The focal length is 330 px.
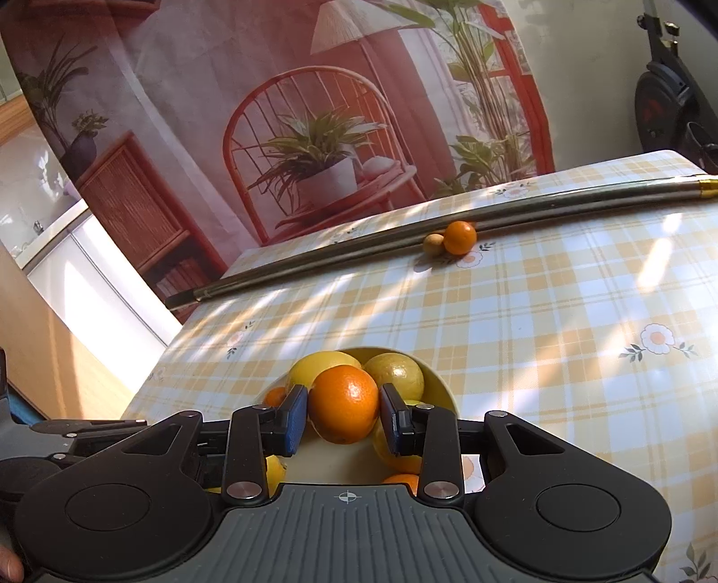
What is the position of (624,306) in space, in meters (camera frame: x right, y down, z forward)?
(0.221, -0.006, 0.196)

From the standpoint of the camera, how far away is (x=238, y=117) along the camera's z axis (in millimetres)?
599

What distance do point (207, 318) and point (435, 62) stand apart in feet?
2.52

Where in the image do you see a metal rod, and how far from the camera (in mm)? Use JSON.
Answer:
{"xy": [561, 202], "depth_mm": 294}

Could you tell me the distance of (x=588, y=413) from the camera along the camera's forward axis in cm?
16.3

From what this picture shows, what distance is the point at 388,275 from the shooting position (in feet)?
1.26

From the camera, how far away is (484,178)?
80.9 centimetres

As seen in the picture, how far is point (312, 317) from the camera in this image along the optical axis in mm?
393

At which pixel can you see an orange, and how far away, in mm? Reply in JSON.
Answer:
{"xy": [343, 403], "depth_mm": 117}

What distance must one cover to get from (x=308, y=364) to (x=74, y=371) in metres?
1.12

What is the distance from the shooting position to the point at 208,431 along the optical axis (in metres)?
0.08

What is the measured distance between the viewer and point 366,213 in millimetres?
778

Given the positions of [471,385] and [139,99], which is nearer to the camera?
[471,385]

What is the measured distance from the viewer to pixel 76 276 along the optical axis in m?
0.96

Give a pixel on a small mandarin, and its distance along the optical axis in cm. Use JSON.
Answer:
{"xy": [460, 237], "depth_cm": 33.3}

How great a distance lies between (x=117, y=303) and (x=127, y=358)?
0.22m

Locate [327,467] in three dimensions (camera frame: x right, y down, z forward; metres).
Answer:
(-0.012, 0.113, 0.228)

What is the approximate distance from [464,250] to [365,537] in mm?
332

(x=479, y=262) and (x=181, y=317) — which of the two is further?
(x=181, y=317)
